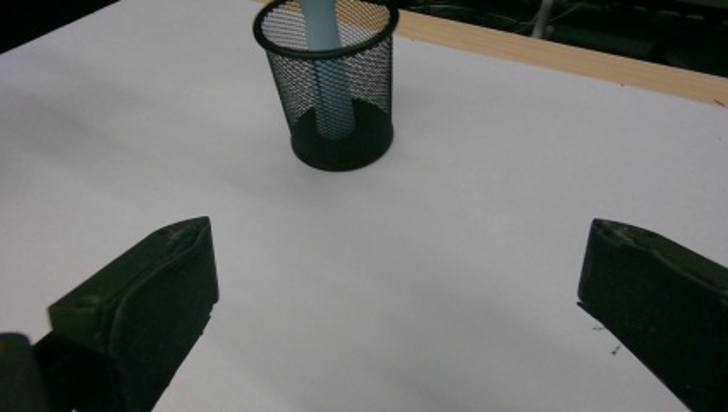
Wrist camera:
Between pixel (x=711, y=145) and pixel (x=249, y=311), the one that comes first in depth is pixel (x=249, y=311).
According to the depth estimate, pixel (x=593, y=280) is 8.4 centimetres from the camera.
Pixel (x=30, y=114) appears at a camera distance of 34.9 centimetres.
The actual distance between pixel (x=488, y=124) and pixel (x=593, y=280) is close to 24.0 centimetres.
